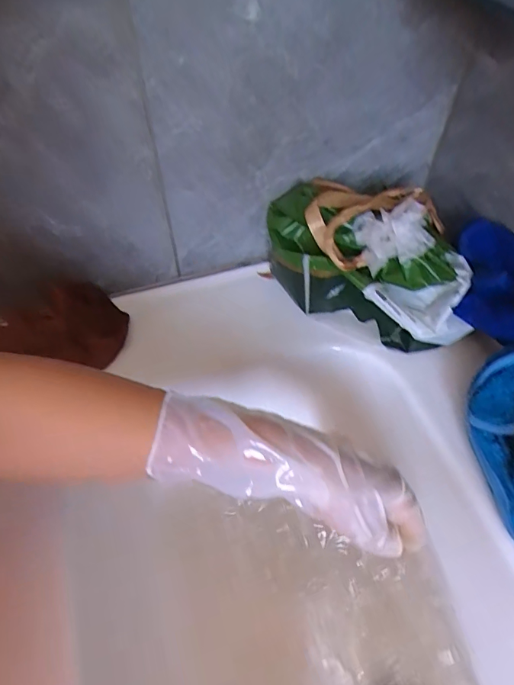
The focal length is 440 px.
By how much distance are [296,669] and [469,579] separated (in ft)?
0.562

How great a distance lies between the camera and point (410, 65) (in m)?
0.356

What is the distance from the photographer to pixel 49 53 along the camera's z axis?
301mm

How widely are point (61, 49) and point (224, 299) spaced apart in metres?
0.250

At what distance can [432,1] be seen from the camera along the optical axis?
0.322 meters

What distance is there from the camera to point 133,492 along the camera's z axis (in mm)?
418

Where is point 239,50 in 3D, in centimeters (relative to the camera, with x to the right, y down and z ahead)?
(-1.2, -20.8, 31.2)

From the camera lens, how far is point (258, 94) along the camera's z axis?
0.341 m

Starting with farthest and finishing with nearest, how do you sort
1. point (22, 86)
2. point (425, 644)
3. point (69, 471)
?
point (425, 644) → point (22, 86) → point (69, 471)

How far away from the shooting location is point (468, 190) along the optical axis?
16.10 inches

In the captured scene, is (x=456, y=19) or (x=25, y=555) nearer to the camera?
(x=456, y=19)

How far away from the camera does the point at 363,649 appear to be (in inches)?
15.22

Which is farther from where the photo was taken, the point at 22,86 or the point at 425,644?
the point at 425,644

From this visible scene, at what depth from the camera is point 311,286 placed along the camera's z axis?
397 millimetres

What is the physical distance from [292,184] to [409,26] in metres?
0.147

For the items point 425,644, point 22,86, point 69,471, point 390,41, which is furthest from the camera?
point 425,644

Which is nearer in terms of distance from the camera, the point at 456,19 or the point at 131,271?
the point at 456,19

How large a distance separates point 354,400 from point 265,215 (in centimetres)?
19.9

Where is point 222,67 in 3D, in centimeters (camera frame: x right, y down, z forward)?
(-2.5, -20.2, 32.1)

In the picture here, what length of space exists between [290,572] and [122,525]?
0.166 metres

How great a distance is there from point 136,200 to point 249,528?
326 millimetres

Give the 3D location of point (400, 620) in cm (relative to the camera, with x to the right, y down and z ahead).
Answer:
(12.8, 24.8, 39.0)

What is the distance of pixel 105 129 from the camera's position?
12.76 inches
